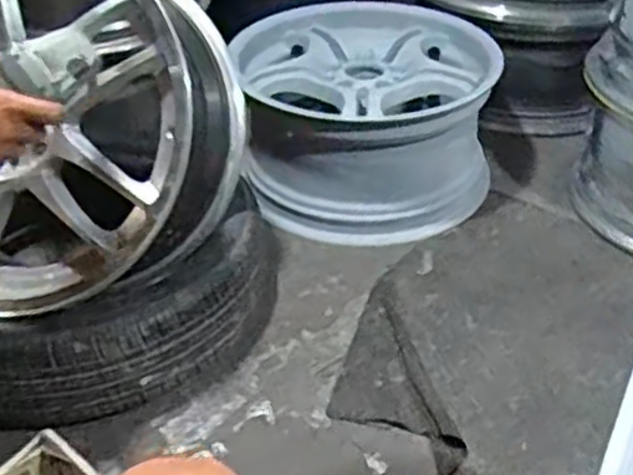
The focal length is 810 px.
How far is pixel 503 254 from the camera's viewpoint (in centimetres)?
128.4

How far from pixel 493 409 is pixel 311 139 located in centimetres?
51.4

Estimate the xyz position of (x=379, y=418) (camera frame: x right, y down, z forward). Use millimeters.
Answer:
(80, 226, 1016)

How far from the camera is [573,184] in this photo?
4.630 feet

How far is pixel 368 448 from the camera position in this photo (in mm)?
980

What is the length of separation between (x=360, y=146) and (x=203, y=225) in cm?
29.1

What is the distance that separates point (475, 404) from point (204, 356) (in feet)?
1.15

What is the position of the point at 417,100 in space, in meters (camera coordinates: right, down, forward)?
(0.171, -0.234, 1.359)

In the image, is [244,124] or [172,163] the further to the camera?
[244,124]

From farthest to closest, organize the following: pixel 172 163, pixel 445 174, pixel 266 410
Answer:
pixel 445 174 → pixel 266 410 → pixel 172 163

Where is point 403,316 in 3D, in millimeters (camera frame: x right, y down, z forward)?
(126, 113, 1160)

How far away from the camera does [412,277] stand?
1227mm

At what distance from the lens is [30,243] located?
1333 mm

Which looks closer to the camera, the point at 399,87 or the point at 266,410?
the point at 266,410

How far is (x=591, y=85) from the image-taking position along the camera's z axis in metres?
1.31

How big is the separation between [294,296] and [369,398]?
0.764 ft

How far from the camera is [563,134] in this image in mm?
1539

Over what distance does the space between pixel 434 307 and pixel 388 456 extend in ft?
0.89

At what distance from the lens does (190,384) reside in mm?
1076

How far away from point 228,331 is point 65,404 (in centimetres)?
21.2

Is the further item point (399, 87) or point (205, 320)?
point (399, 87)

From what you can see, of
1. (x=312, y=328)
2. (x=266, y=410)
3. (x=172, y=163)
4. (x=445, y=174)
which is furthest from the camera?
(x=445, y=174)

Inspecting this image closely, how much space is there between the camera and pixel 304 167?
4.233ft
